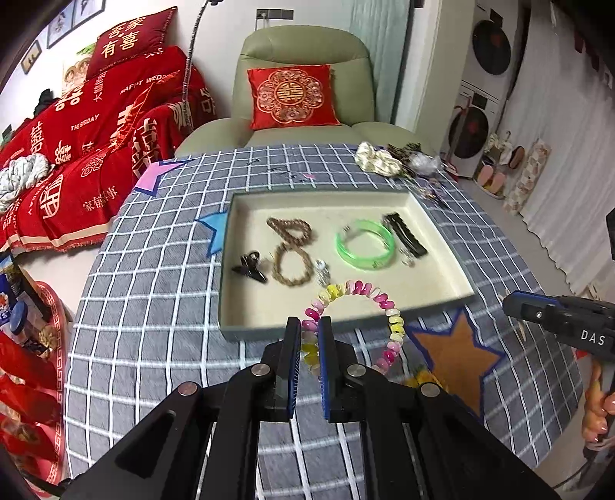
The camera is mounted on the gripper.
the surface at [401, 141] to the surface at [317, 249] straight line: 79.2 cm.
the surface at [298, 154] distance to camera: 49.7 cm.
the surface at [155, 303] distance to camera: 23.3 cm.
